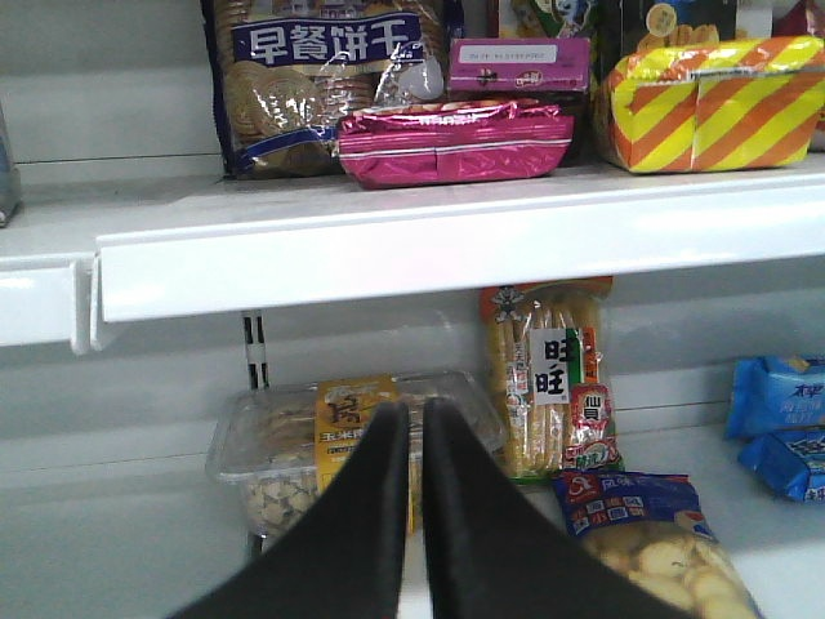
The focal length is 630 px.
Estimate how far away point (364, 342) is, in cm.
63.1
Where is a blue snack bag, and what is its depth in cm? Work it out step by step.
Position in the image: (777, 390)
Edges: (774, 356), (774, 431)
Span in pixels = 431 - 356 = 75 px
Actual span ≈ 7.2 cm
Distance from the camera = focal length × actual span / span in pixels = 630 × 7.2 / 75 = 60.5 cm
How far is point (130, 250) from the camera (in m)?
0.24
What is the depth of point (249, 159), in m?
0.48
